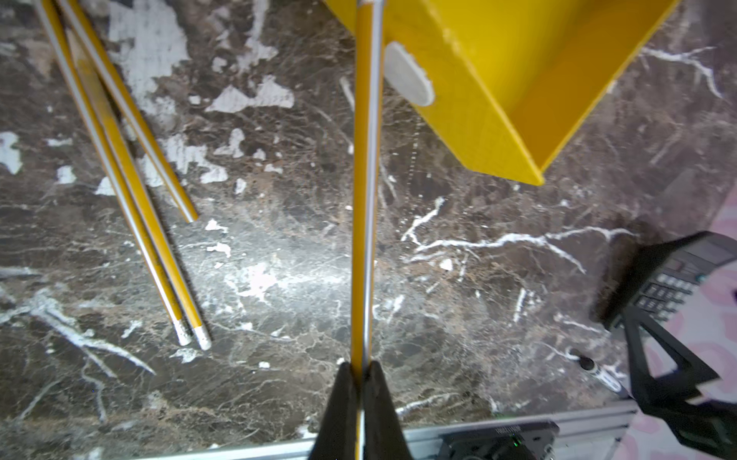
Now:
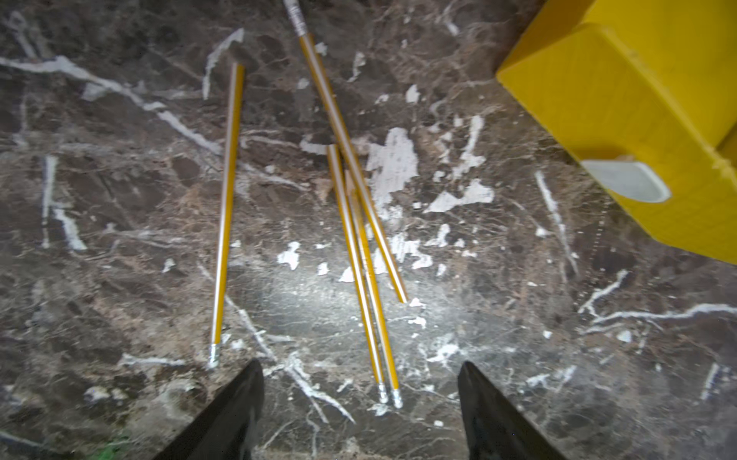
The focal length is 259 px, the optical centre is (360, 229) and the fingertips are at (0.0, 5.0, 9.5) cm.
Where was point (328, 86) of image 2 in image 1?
out of view
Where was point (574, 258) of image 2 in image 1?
[392, 181]
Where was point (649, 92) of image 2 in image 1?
out of view
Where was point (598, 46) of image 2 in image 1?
out of view
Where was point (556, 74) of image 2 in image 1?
out of view
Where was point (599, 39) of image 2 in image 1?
out of view
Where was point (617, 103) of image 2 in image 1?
out of view
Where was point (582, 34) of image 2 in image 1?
out of view
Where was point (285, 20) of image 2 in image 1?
out of view
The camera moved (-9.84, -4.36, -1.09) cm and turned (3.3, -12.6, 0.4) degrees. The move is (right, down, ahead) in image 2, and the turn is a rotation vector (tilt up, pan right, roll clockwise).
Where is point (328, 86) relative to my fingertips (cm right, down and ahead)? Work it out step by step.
Same point in image 1: out of view, so can't triangulate
Depth by eye ≈ 15.4 cm
Right of the camera ≈ -1.9 cm
Down from the camera ≈ -8.0 cm
From the fingertips = (right, down, depth) - fingertips = (-1.9, -8.0, 15.4) - (0.0, 5.0, 9.5) = (-1.9, -13.0, 5.9) cm
Would the fingertips close on that exact spot? no
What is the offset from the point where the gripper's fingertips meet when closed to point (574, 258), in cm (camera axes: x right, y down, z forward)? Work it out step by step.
Same point in image 1: (392, 181)
Lens distortion: small
With the camera's turn undone = (392, 181) rotated by (-3.3, 12.6, -0.4) degrees = (452, 194)
Disparity in x = 452 - 574 = -122 px
Pixels from centre = 452 - 360 = 92 px
Depth = (focal length × move right - pixels from centre × move ahead) / disparity = (259 × (-9.84) - 92 × (-1.09)) / (-122) = (-2548.56 - (-100.28)) / (-122) = -2448.28 / (-122) = 20.1 cm
Right of the camera ≈ 16.7 cm
Down from the camera ≈ 2.1 cm
From the fingertips = (right, down, depth) - fingertips = (16.7, 2.1, 20.1) - (0.0, 5.0, 9.5) = (16.7, -2.9, 10.6) cm
Would the fingertips close on that exact spot? no
